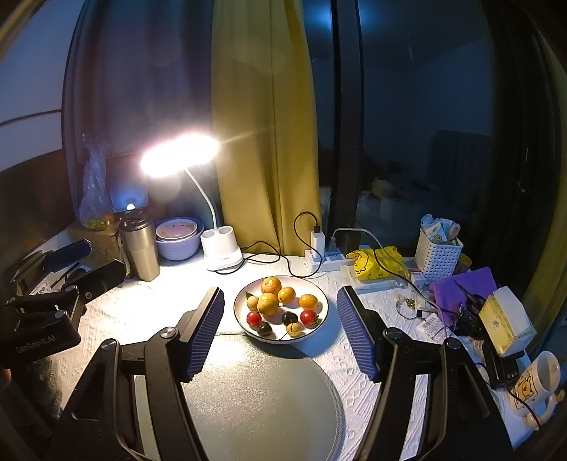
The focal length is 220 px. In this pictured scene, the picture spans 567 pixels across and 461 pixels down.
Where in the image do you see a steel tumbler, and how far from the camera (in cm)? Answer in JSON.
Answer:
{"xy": [140, 248], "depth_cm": 42.2}

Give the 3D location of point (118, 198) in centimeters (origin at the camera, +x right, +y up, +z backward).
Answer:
(-48.0, 9.8, -50.6)

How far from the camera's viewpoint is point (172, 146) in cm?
34.6

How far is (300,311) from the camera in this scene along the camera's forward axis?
0.402 m

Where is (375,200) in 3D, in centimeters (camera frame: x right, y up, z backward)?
(26.7, 8.9, -57.6)

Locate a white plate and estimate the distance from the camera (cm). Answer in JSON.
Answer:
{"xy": [321, 300], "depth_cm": 41.1}

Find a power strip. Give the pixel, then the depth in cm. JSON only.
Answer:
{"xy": [326, 261], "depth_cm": 53.0}

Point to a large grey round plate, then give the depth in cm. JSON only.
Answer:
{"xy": [262, 401], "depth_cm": 23.7}

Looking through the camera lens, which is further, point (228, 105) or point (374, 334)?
point (228, 105)

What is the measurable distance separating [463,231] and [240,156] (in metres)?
0.791

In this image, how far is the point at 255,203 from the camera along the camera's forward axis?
53.2cm

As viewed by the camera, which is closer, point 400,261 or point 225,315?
point 225,315

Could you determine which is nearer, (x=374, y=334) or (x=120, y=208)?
(x=374, y=334)

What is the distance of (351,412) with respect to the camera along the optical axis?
0.697ft

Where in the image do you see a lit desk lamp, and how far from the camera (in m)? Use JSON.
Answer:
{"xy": [179, 154], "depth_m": 0.359}

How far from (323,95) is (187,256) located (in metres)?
0.550

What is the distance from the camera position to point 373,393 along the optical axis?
0.235m

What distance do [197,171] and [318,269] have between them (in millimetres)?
378

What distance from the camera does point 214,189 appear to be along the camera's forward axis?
1.829 feet

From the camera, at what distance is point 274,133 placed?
1.483 ft

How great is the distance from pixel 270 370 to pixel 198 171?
46.0 centimetres

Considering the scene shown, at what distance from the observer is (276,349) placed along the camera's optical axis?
327 millimetres
